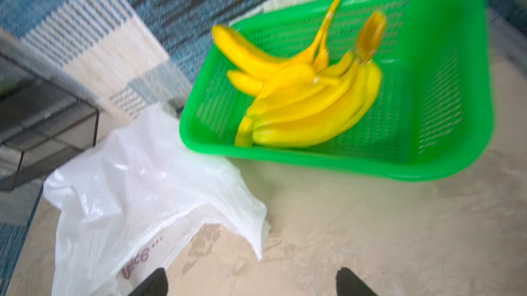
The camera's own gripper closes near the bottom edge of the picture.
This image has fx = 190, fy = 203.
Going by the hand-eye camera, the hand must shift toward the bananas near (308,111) up.
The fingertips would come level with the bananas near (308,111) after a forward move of 9 inches.
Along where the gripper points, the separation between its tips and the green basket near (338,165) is 5 inches.
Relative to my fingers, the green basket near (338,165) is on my right.
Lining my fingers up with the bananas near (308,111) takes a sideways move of 3 inches right.
